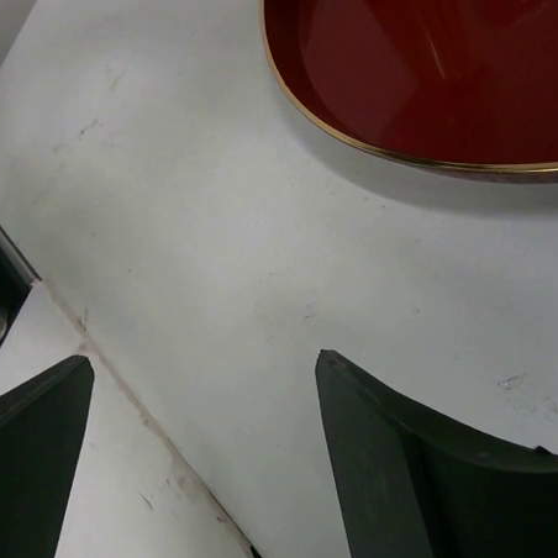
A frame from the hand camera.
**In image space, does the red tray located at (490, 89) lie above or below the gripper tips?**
Above

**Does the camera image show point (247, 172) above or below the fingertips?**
Above

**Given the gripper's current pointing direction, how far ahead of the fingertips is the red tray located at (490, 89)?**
Approx. 4.3 inches

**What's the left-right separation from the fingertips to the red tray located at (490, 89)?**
Right: 4.6 inches

